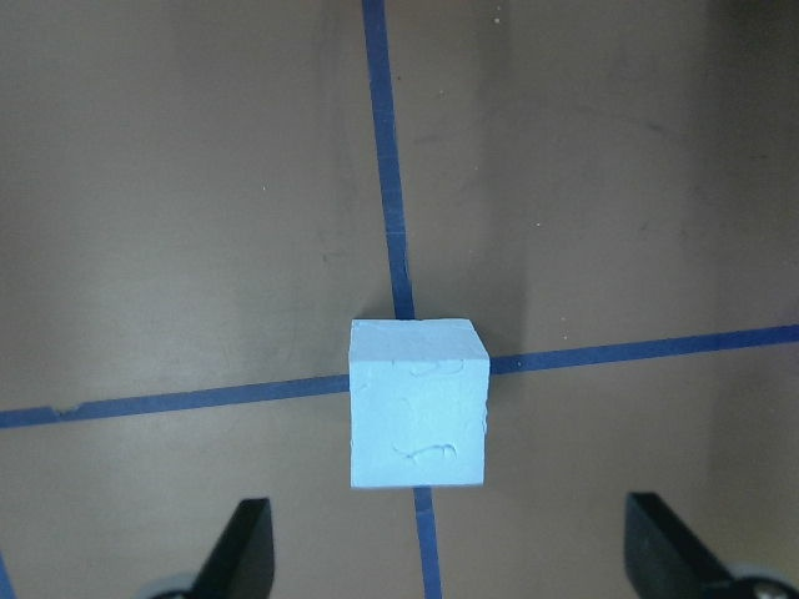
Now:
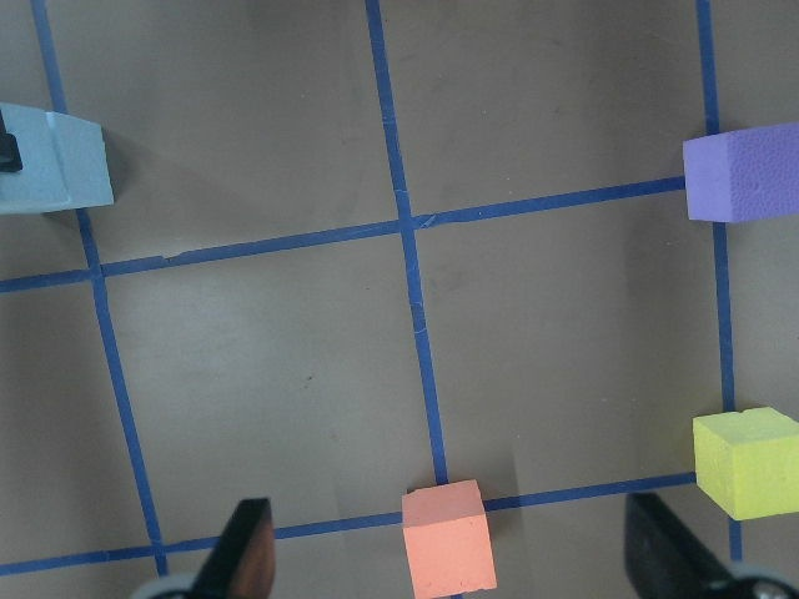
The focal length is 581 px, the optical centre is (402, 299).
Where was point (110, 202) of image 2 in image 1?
out of view
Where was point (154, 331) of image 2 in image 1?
[44, 506]
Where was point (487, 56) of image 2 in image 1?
[549, 143]
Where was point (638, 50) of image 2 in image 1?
[771, 146]
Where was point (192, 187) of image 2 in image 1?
[94, 314]
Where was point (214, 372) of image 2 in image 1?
[133, 559]
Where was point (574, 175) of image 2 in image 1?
[658, 317]
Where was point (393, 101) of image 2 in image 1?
[403, 203]
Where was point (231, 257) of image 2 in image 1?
[155, 413]
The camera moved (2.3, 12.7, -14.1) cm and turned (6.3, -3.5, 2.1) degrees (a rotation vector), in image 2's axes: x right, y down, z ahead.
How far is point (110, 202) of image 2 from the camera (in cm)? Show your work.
Same point in image 1: out of view, so can't triangulate
Estimated depth ~ 42.8 cm
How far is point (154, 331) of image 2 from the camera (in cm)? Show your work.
Same point in image 1: (44, 506)
Lens distortion: small
Without the rotation = (44, 506) rotated by (-6.3, 3.5, -2.1) degrees = (85, 585)
Parallax in y = 585 - 331 = 254 px
Pixels from centre = 585 - 299 = 286 px
Depth = (focal length * move down - pixels from centre * move ahead) / parallax = (581 * 12.7 - 286 * (-14.1)) / 254 = (7378.7 - (-4032.6)) / 254 = 11411.3 / 254 = 44.9 cm
